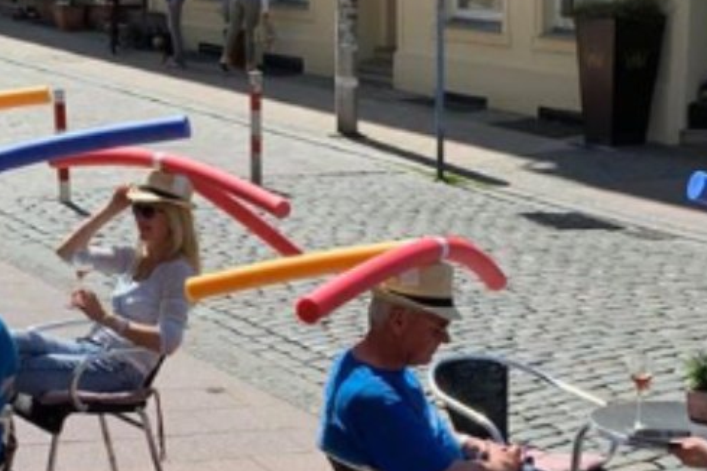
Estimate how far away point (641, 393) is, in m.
5.906
